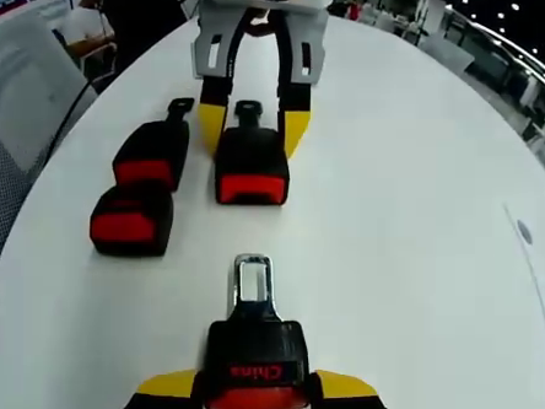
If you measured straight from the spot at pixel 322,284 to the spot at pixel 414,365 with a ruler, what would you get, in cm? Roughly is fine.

9 cm

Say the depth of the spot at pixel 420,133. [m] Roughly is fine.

0.34 m

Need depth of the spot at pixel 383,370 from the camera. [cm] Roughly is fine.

13 cm

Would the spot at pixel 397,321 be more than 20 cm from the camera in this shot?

Nope

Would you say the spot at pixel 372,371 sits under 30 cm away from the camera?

Yep

